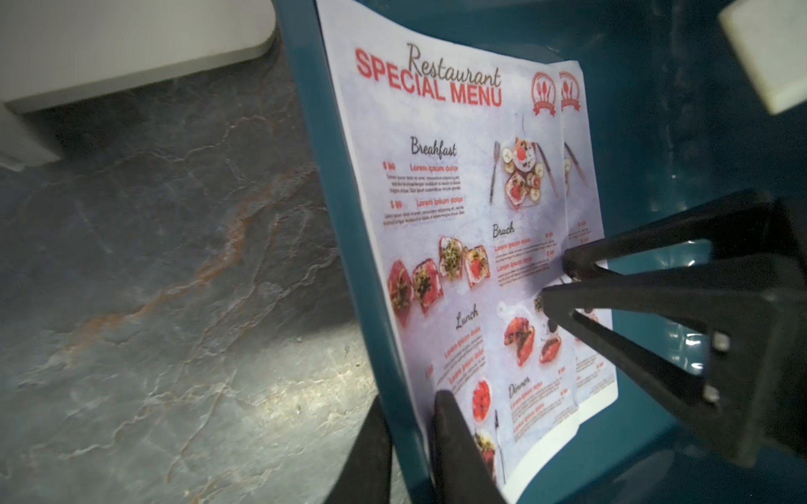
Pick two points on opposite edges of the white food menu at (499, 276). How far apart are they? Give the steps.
Physical size ≈ 20.3 cm
Endpoints: (449, 43), (541, 467)
Size in the image = √((541 − 449)² + (467 − 43)²) = 434 px
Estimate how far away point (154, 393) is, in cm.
12.4
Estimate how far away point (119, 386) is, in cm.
12.1
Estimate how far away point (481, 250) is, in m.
0.126
